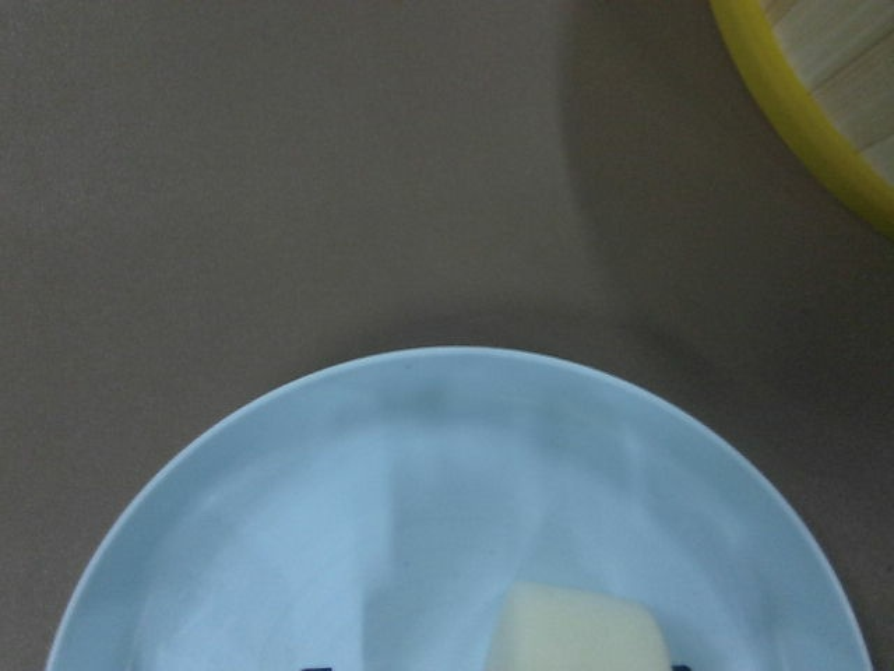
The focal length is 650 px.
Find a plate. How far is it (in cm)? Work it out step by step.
Location: (352, 524)
Opposite edges: (127, 509), (791, 509)
Span in pixels = 791 − 127 = 664 px
Actual span ≈ 14.8 cm
Distance = focal length × actual span / span in pixels = 650 × 14.8 / 664 = 14.5 cm
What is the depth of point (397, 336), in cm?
16.8
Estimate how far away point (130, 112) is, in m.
0.170
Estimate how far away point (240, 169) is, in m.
0.170
